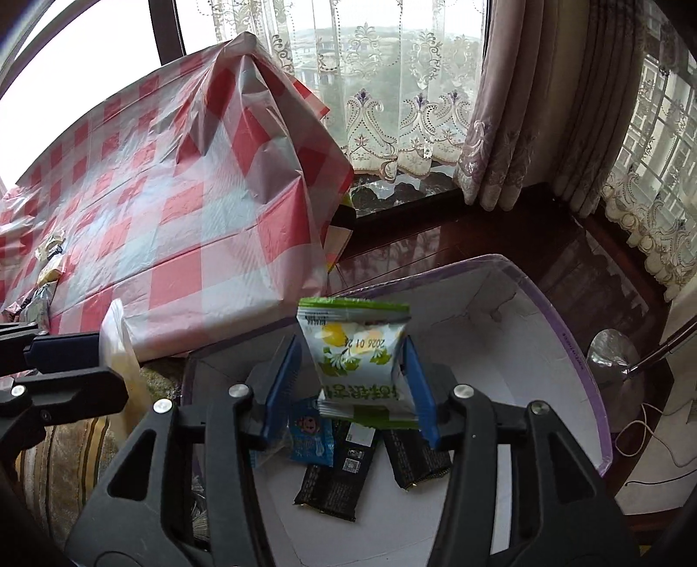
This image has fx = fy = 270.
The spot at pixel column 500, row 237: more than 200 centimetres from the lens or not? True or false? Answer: false
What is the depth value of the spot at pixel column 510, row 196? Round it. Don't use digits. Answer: ninety-two centimetres
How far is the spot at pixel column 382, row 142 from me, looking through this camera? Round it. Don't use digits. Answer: eighty-nine centimetres
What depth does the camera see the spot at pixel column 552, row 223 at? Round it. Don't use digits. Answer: one hundred seventeen centimetres
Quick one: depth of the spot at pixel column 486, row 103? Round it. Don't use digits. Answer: sixty-eight centimetres
